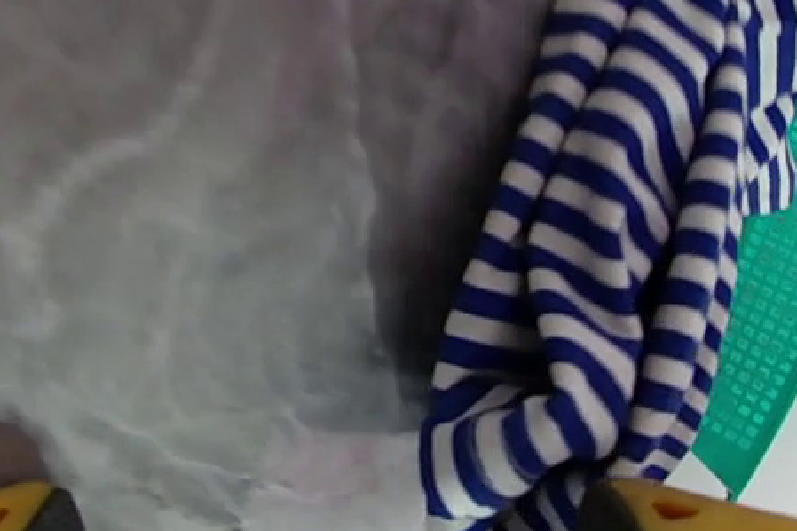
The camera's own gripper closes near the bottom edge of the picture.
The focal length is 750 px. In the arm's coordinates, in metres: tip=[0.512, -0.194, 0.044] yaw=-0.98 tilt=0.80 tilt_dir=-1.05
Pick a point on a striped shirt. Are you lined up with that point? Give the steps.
Striped shirt: pixel (636, 185)
Going straight down, the gripper lands at: (198, 397)
Gap right in the image ≈ 0.072 m
Gap up in the image ≈ 0.020 m
Image right, in the arm's axes = (cos(yaw), sin(yaw)) = (cos(-0.98), sin(-0.98)) = (0.557, -0.830)
Image up, in the arm's axes = (-sin(yaw), cos(yaw)) = (0.830, 0.557)
Move = gap right * image right + gap up * image up = 0.072 * (0.557, -0.830) + 0.020 * (0.830, 0.557) = (0.057, -0.049) m
Target = tip + move = (0.512, -0.194) + (0.057, -0.049) = (0.569, -0.243) m
Distance to move = sqrt(0.057^2 + (-0.049)^2) = 0.075 m
Lined up (within 0.02 m)? 0.075 >= 0.02, so no
